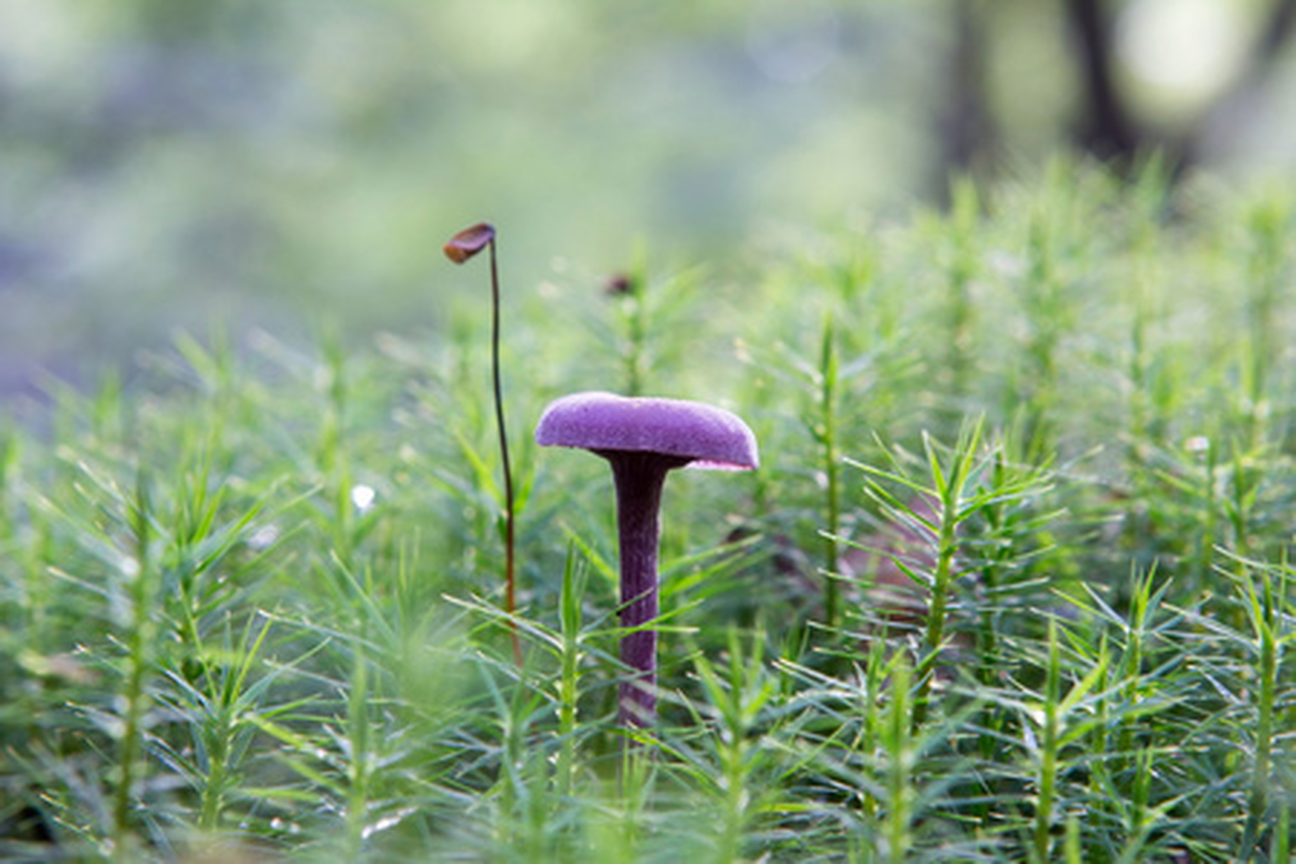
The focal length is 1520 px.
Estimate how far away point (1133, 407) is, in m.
0.221
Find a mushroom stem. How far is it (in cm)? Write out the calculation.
Position in the image: (637, 574)
Edge pixels: (637, 727), (640, 453)
Apparent span = sqrt((640 - 637)^2 + (727 - 453)^2) = 274 px
Physical span ≈ 3.1 cm
Depth = focal length * physical span / apparent span = 1520 * 3.1 / 274 = 17.2 cm
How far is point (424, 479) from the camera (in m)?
0.220
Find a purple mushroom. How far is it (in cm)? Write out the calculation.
Position in the image: (640, 496)
Edge pixels: (640, 727), (646, 398)
Apparent span = sqrt((646 - 640)^2 + (727 - 398)^2) = 329 px
Physical span ≈ 3.6 cm
Depth = focal length * physical span / apparent span = 1520 * 3.6 / 329 = 16.6 cm
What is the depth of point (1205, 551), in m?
0.188
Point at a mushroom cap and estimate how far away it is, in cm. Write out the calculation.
Position in the image: (649, 430)
Edge pixels: (542, 416), (756, 444)
Apparent span = sqrt((756 - 542)^2 + (444 - 416)^2) = 216 px
Physical span ≈ 2.3 cm
Depth = focal length * physical span / apparent span = 1520 * 2.3 / 216 = 16.2 cm
